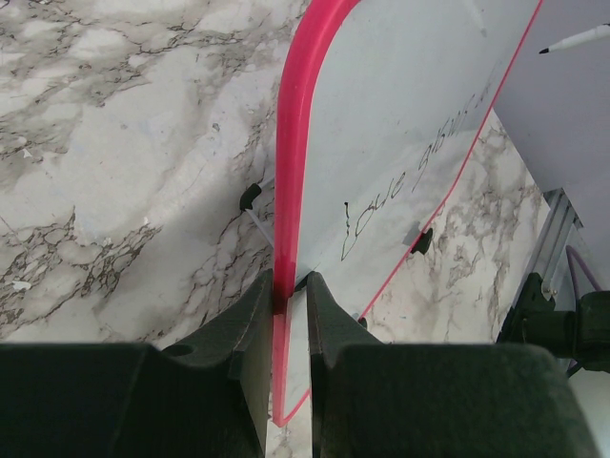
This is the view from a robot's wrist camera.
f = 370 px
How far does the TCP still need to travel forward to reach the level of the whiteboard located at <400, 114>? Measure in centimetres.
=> 4.9 cm
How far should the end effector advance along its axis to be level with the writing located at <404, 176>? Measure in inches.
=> 3.0 in
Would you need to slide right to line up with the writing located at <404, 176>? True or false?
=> true
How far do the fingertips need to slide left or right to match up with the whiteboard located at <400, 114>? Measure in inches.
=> 1.7 in to the right
